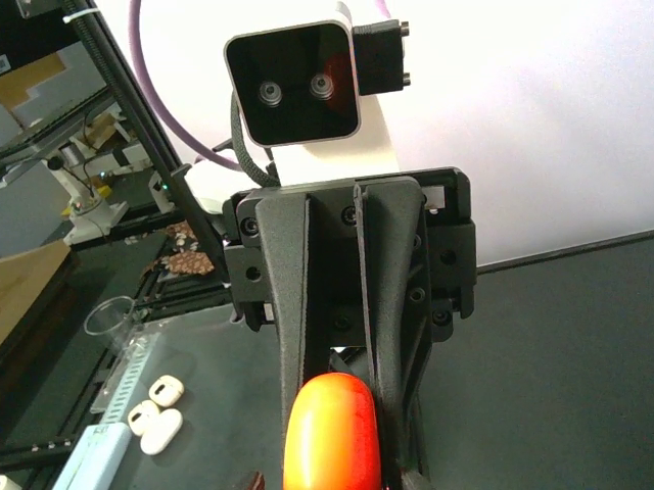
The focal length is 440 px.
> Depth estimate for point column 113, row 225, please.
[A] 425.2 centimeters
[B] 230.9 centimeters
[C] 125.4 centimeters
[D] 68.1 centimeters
[C] 125.4 centimeters
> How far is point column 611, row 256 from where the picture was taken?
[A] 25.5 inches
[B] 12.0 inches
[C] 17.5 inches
[A] 25.5 inches
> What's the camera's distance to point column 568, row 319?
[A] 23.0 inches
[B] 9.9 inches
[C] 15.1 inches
[A] 23.0 inches
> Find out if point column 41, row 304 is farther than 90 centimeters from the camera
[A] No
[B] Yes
[B] Yes
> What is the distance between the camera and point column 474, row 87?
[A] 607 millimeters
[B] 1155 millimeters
[A] 607 millimeters
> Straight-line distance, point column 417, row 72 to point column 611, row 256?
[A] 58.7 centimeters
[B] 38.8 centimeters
[B] 38.8 centimeters
